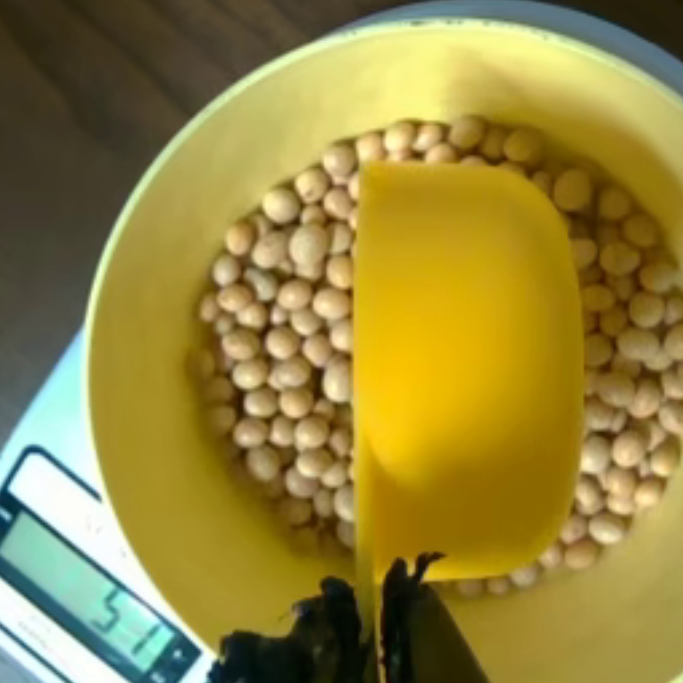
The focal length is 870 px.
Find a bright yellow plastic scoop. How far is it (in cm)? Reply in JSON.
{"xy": [470, 362], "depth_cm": 11.5}
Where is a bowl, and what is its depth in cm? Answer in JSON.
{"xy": [587, 644], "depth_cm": 15.6}
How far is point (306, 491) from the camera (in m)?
0.18
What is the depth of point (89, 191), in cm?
23.3
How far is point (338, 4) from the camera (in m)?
0.21
